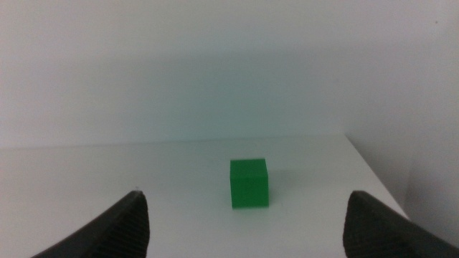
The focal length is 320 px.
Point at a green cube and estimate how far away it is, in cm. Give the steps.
Location: (247, 169)
Edge pixels: (248, 160), (250, 206)
Span in pixels = √((250 − 248)² + (206 − 160)²) = 46 px
Physical span ≈ 6.3 cm
Distance = focal length × physical span / span in pixels = 320 × 6.3 / 46 = 43.8 cm
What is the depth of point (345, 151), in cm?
57.4
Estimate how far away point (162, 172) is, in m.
0.528
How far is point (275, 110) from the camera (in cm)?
63.2
